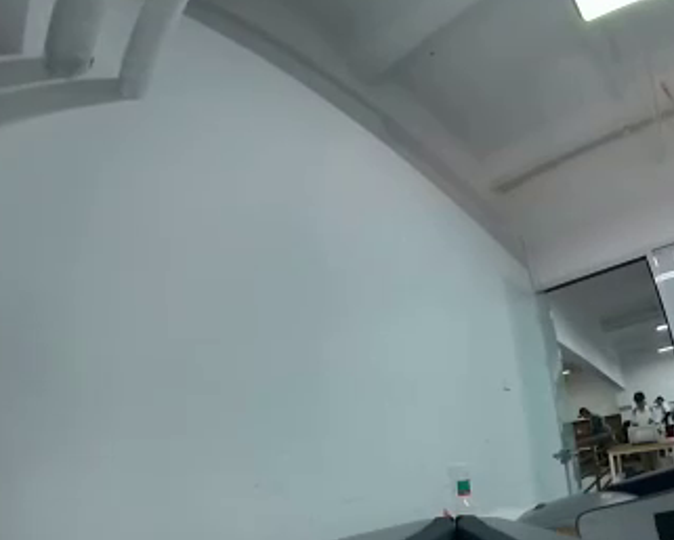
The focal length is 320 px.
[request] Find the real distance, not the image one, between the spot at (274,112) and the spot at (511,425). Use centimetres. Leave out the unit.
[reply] 167.3
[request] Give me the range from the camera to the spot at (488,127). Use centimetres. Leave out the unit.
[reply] 232.7
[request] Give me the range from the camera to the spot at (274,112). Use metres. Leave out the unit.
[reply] 1.142
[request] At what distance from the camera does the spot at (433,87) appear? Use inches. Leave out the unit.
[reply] 83.2
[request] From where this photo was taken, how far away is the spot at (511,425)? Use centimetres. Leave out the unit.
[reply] 127.6
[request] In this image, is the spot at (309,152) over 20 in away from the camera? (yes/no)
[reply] yes
